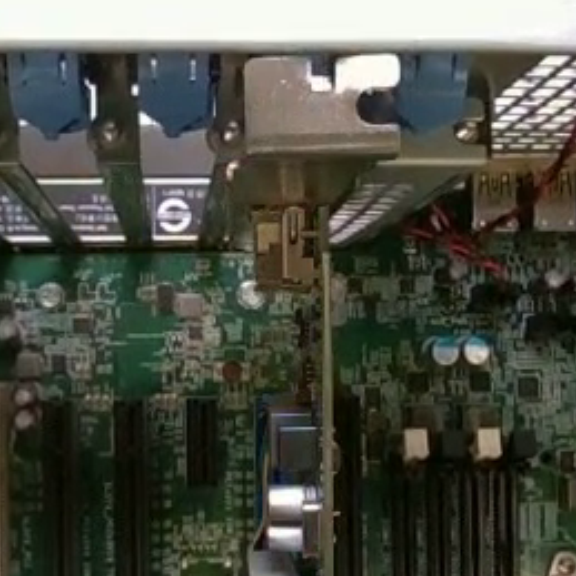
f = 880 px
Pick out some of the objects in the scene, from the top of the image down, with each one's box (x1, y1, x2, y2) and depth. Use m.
blue plastic clip: [7, 51, 89, 140], 0.136 m
blue plastic clip: [138, 53, 213, 138], 0.136 m
blue plastic clip: [396, 53, 469, 133], 0.139 m

